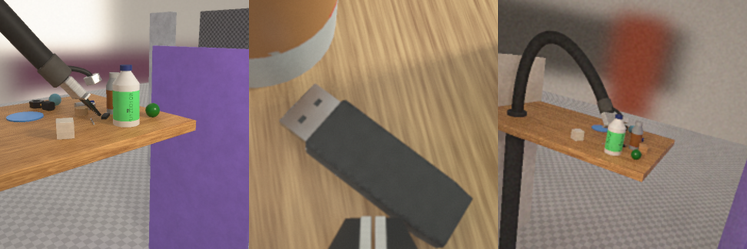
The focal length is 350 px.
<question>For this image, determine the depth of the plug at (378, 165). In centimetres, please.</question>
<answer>8.8</answer>
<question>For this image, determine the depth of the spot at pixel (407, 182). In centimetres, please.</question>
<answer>8.7</answer>
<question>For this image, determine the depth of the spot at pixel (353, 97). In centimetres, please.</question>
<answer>10.2</answer>
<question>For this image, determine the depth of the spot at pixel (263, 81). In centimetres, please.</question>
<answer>9.6</answer>
